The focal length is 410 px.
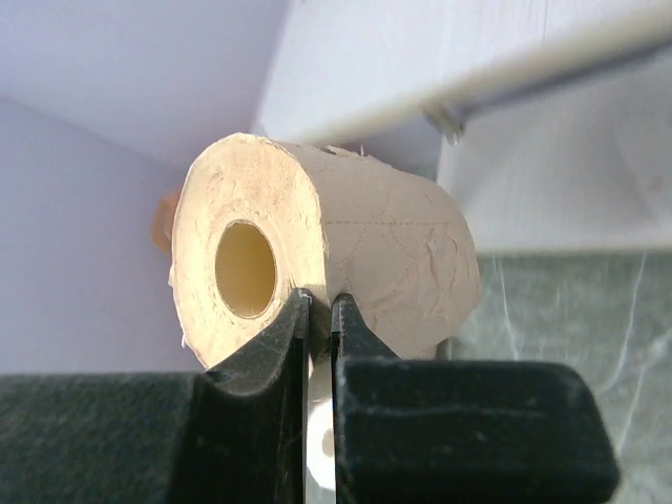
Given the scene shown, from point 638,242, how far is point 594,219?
0.046 m

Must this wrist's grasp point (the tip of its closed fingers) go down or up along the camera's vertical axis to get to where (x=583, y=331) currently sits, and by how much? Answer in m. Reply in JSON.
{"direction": "down", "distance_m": 0.074}

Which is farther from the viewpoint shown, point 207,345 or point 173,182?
point 173,182

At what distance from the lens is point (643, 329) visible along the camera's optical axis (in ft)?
1.353

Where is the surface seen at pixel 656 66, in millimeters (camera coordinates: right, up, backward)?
(320, 187, -418)

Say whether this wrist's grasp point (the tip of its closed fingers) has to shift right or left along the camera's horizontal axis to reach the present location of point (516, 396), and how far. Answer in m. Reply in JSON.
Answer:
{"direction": "right", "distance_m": 0.017}

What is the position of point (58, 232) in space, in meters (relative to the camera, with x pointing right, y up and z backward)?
(-0.493, 0.028, -0.705)

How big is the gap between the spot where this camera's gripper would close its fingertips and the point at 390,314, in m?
0.024

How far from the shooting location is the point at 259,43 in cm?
50.8

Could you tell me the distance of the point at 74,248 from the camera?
71.9 cm

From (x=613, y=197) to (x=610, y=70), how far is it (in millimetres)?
155

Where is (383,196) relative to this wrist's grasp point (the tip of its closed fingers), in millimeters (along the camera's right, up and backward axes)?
(19, 37, -14)

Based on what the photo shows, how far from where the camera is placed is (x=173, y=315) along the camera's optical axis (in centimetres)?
82.5

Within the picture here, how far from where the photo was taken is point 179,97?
632mm

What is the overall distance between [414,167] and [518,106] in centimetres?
22.5

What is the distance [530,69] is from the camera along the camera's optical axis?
0.195m

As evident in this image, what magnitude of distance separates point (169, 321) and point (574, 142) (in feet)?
2.465

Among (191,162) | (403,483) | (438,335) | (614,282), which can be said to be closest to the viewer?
(403,483)

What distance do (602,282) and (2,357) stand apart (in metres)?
0.847

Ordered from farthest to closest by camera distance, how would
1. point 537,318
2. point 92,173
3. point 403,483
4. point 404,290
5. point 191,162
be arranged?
point 191,162 → point 92,173 → point 537,318 → point 404,290 → point 403,483

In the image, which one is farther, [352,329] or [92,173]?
[92,173]

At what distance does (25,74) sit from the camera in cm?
61.6

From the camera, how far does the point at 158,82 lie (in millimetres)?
605

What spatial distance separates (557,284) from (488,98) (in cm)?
25.9

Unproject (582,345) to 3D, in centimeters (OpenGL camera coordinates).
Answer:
(26.0, -10.6, -44.7)

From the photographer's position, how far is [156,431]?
0.102ft

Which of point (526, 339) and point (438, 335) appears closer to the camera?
point (438, 335)
